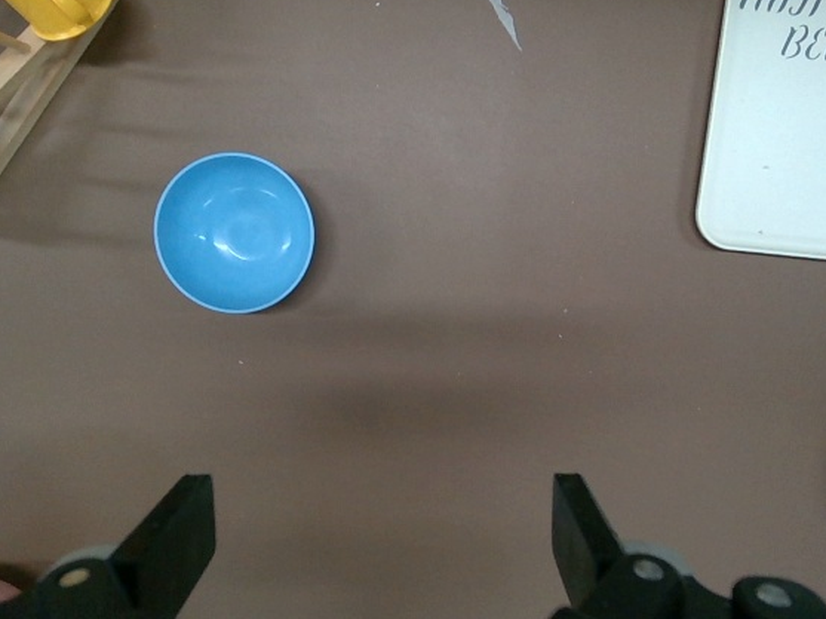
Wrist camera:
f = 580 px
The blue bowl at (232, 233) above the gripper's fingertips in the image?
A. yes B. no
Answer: A
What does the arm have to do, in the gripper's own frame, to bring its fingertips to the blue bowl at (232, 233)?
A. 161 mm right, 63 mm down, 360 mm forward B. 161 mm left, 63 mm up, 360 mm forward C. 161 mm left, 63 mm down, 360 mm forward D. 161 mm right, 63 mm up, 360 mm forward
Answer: B
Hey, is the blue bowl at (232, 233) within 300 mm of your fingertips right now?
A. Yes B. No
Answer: B
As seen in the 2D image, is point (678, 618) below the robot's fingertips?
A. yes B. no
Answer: A
